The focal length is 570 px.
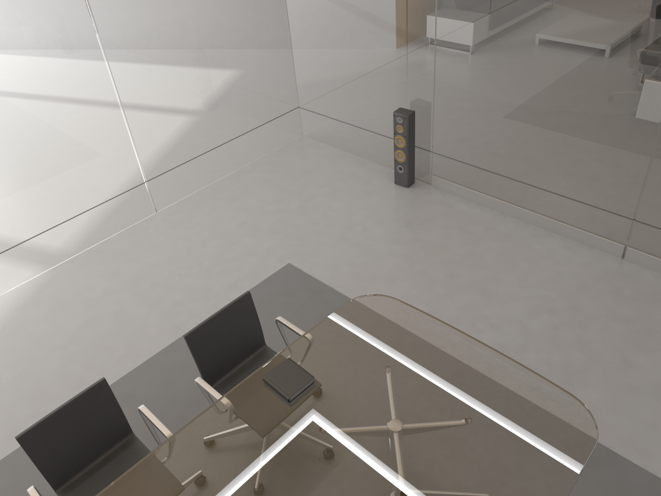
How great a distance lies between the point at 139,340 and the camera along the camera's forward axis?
395 cm

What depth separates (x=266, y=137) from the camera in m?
5.86

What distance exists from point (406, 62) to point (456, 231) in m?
1.45

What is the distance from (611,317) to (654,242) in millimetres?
671

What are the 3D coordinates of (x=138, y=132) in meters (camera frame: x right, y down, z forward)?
(-1.61, -0.96, 4.79)

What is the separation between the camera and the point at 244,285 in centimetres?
431

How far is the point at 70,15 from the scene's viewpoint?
4066 mm

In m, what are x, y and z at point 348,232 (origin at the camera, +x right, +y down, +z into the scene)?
(0.15, -0.13, 4.73)

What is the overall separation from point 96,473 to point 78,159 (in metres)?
2.69

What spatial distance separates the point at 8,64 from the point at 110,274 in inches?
65.5

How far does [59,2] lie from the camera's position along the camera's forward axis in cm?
399

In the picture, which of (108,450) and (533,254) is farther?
(533,254)

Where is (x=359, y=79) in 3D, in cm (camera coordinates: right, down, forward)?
(27, -152, 519)

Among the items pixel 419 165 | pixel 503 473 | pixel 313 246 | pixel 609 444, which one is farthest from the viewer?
pixel 419 165

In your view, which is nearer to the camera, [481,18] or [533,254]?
[481,18]

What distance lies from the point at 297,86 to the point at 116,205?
7.18 ft

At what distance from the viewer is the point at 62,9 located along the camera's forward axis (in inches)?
158

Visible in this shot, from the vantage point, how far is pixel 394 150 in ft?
16.6

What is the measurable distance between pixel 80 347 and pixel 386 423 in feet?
8.18

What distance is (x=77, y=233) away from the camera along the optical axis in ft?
15.6

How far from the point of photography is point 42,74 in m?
4.08

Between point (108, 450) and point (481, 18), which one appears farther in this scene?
point (481, 18)

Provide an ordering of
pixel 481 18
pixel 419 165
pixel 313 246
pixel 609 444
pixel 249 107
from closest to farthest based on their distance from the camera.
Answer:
pixel 609 444 → pixel 481 18 → pixel 313 246 → pixel 419 165 → pixel 249 107
